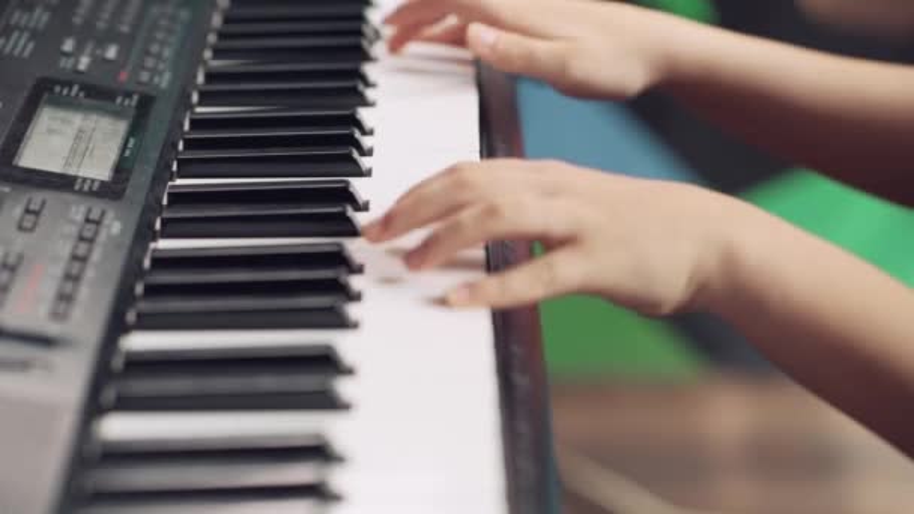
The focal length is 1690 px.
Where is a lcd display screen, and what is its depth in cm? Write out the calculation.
Location: (75, 137)
Edges: (20, 146), (130, 130)
Span in the image = sqrt((130 - 20)^2 + (146 - 130)^2) = 111 px
True span ≈ 4.7 cm
Distance from the camera = focal length * true span / span in the image = 1690 * 4.7 / 111 = 71.6 cm
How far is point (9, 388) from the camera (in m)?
0.598
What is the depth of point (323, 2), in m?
0.868
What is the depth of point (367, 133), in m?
0.758
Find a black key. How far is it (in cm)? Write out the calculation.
Location: (205, 474)
Edges: (84, 480), (325, 471)
Span in the image = sqrt((325 - 84)^2 + (480 - 471)^2) = 241 px
True span ≈ 8.4 cm
Distance from the camera = focal length * true span / span in the image = 1690 * 8.4 / 241 = 58.9 cm
